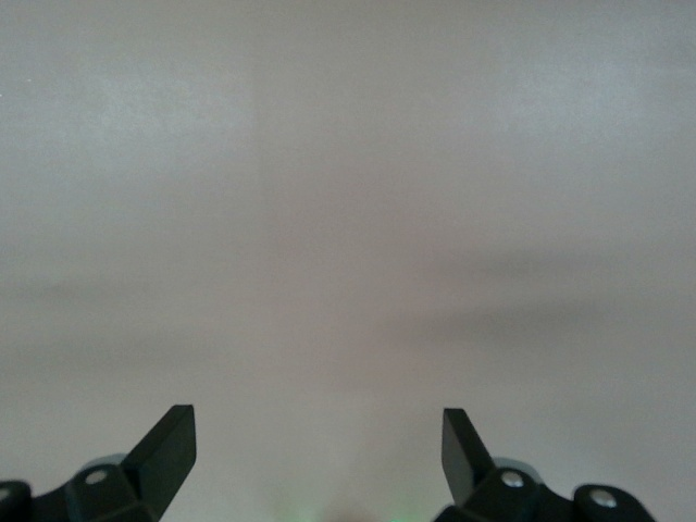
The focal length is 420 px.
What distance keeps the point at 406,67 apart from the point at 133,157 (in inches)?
13.62

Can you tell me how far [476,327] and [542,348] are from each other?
0.098m

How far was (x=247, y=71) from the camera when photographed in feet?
1.613

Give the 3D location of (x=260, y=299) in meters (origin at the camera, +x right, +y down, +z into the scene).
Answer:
(-0.118, 0.048, 0.551)

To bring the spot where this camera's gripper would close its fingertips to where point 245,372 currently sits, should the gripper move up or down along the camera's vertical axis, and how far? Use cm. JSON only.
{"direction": "down", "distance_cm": 9.0}

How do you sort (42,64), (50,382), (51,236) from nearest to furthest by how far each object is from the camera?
(42,64) < (51,236) < (50,382)

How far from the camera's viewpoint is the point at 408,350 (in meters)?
0.572

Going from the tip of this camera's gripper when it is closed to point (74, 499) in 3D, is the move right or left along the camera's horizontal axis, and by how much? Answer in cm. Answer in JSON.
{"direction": "left", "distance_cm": 5.3}

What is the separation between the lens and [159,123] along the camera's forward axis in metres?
0.501

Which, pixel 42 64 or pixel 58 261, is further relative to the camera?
pixel 58 261

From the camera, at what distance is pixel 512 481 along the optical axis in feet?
0.333

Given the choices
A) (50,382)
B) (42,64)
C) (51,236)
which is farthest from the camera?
(50,382)

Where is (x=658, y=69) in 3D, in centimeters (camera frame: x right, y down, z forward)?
(37.1, -23.4, 50.3)

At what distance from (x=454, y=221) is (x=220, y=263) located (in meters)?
0.303

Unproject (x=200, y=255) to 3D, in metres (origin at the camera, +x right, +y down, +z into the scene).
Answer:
(-0.191, -0.010, 0.536)

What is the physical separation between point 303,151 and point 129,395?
408mm

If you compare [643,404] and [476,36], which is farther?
[643,404]

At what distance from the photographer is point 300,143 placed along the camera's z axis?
20.08 inches

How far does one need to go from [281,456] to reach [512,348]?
1.186ft

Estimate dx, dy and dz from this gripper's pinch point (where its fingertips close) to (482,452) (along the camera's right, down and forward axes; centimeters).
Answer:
(4.7, -0.7, -4.7)

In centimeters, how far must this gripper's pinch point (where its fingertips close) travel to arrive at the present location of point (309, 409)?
45.1

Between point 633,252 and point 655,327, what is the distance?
0.376 ft

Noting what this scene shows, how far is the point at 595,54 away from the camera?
49.8 cm

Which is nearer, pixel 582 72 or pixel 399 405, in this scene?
pixel 582 72

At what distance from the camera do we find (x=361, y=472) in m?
0.614

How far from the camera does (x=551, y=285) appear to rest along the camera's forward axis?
558mm

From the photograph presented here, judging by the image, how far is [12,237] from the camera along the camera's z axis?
1.720ft
